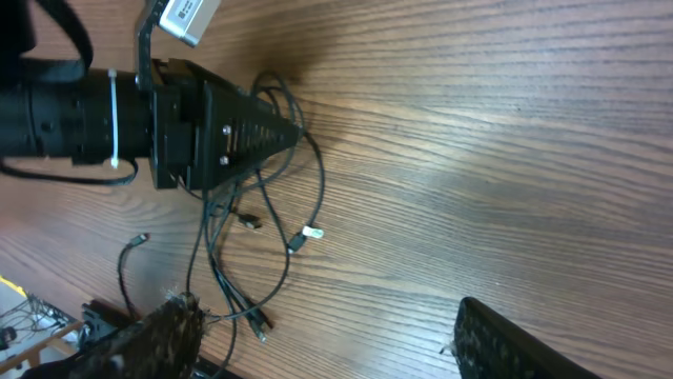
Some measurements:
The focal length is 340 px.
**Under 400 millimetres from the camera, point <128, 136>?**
yep

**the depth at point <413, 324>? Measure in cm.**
33.2 centimetres

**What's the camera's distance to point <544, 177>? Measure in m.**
0.268 metres

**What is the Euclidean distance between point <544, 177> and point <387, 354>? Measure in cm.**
22.6 centimetres

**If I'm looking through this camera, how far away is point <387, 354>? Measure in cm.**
34.9 centimetres

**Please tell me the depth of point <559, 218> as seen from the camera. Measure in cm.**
26.7 centimetres

